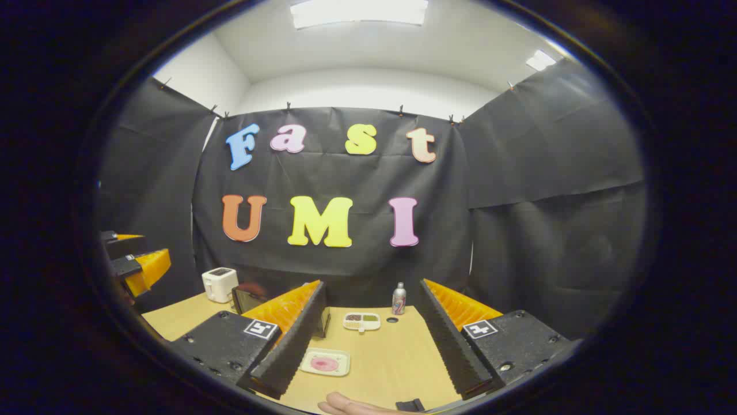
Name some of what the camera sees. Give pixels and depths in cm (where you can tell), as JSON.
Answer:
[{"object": "small metal can", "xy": [399, 298], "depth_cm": 75.3}, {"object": "white toaster", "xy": [220, 285]}, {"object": "white divided dish", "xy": [361, 321], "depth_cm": 67.0}, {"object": "oven", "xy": [253, 300], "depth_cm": 52.9}]

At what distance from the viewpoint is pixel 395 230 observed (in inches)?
38.60

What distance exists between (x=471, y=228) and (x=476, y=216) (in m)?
0.091

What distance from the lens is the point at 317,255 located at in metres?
0.926

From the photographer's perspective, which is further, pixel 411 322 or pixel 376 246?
pixel 376 246

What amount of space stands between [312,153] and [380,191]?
1.563 feet

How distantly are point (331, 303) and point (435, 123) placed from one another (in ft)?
4.810

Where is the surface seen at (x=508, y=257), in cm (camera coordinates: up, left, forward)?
(-25.6, -67.4, 68.7)

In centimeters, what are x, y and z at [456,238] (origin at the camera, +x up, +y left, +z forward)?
(-18.3, -50.7, 99.8)

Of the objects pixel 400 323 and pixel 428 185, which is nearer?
pixel 400 323

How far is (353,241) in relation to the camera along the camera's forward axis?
3.139ft

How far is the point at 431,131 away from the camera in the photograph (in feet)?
3.604

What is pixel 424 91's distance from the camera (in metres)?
1.218

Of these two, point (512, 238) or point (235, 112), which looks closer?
point (512, 238)

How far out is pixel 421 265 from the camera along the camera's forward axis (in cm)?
96.9

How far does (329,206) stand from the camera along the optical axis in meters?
0.973

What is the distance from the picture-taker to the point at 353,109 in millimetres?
1068

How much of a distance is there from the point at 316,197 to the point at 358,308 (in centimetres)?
70.4
